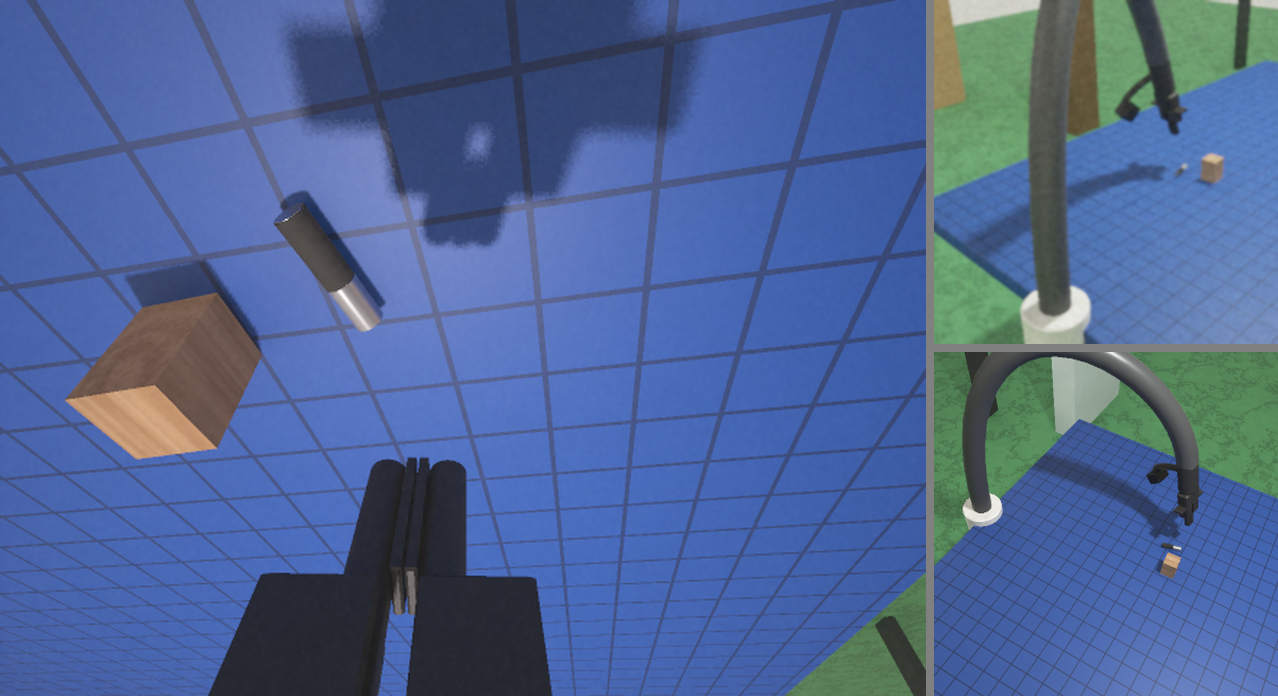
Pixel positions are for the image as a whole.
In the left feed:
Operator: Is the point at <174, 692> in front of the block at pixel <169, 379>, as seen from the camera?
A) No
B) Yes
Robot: A)
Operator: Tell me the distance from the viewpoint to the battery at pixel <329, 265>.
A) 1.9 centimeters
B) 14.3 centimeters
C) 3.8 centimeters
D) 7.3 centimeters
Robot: B)
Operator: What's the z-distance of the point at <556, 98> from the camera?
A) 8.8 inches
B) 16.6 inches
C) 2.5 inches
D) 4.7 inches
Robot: D)
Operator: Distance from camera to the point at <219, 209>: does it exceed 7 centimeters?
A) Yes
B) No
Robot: A)
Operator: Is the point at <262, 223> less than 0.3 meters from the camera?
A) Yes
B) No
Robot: A)
